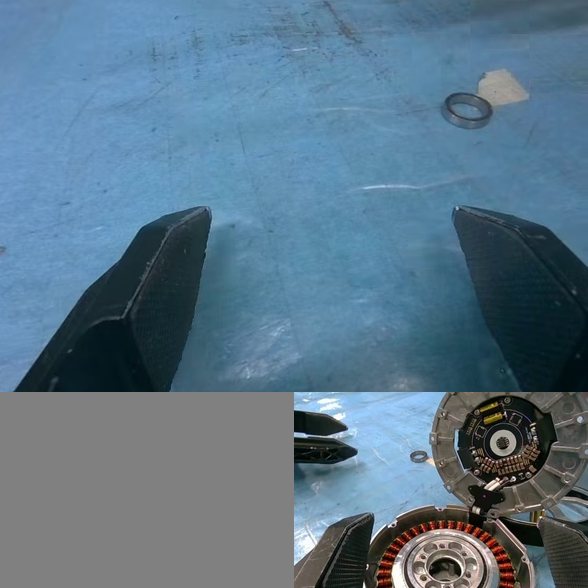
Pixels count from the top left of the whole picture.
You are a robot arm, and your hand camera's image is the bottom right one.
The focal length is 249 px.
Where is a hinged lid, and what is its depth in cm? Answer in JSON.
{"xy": [511, 440], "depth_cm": 14.7}
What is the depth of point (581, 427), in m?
0.127
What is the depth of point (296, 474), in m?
0.275
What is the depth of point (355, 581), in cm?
8.0
